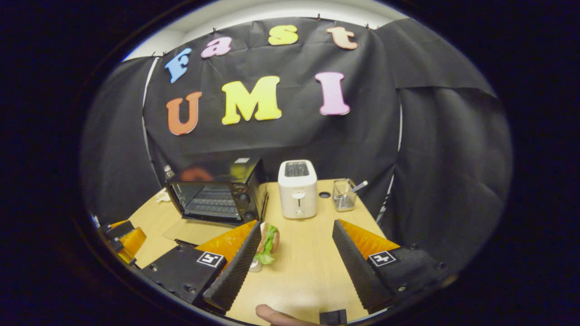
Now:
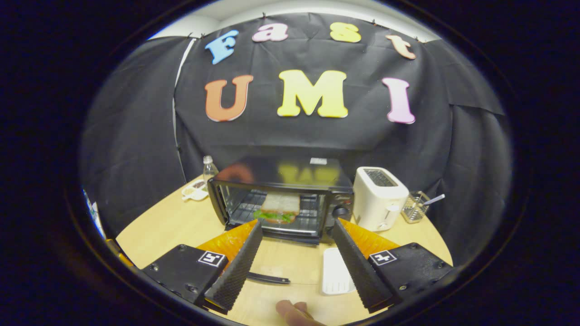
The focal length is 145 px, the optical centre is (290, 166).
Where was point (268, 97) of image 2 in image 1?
[214, 109]
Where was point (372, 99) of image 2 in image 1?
[304, 97]
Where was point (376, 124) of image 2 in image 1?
[309, 120]
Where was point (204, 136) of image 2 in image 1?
[169, 149]
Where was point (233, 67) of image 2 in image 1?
[186, 84]
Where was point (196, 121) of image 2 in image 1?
[162, 136]
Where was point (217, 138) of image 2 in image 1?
[180, 148]
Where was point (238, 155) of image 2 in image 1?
[197, 160]
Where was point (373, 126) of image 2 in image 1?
[306, 122]
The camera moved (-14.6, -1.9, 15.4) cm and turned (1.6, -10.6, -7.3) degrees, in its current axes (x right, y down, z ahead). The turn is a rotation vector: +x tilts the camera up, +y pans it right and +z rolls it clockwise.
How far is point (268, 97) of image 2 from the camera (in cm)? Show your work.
Same point in image 1: (214, 109)
Lens distortion: too large to triangulate
Depth by eye: about 61.8 cm
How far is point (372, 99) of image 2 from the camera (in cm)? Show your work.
Same point in image 1: (304, 97)
Lens distortion: too large to triangulate
Depth by eye: about 55.9 cm
